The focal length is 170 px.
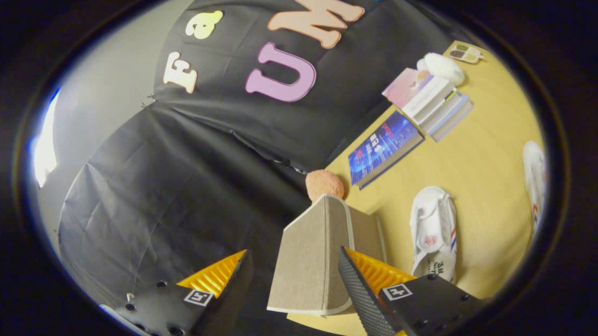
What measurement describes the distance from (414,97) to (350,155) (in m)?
0.359

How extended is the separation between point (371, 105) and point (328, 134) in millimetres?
292

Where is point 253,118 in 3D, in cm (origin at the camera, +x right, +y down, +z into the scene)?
(-25.1, -32.3, 92.0)

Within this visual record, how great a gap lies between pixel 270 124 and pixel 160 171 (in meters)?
0.650

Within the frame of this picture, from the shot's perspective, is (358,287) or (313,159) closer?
(358,287)

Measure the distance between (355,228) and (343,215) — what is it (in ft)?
0.136

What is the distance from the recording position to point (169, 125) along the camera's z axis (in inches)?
33.72

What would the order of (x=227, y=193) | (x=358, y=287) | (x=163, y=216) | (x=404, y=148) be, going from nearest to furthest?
(x=358, y=287), (x=404, y=148), (x=163, y=216), (x=227, y=193)

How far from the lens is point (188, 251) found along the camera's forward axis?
1.662 ft

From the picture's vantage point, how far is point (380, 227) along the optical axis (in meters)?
0.374

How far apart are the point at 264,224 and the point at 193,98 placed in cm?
95.4

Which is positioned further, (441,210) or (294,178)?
(294,178)

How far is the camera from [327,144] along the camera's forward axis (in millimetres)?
956

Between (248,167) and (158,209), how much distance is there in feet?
1.780

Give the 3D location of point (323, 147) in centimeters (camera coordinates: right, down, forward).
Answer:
(13.6, -13.4, 97.6)

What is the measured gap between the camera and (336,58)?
1.981ft

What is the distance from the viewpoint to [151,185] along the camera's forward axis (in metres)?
0.594

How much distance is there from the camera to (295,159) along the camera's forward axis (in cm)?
104.9

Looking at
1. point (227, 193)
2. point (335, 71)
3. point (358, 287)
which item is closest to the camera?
point (358, 287)

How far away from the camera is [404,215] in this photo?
1.084 ft

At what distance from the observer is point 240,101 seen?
0.860 meters

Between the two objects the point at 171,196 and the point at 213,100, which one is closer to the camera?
the point at 171,196

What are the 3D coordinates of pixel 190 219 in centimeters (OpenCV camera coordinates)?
(-46.1, 24.0, 60.4)
